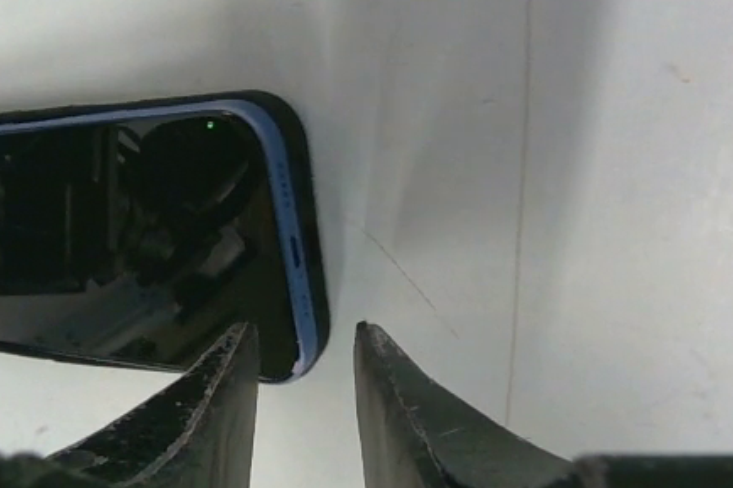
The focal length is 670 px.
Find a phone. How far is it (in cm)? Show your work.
Pixel: (78, 233)
Opposite edges: (92, 107), (115, 364)
Size in pixels = √((115 - 92)² + (364 - 107)²) = 258 px
True size ≈ 7.6 cm
Distance = focal length · true size / size in pixels = 670 · 7.6 / 258 = 19.7 cm
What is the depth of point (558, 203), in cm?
14.8
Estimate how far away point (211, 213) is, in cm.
17.0
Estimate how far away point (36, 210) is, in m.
0.198
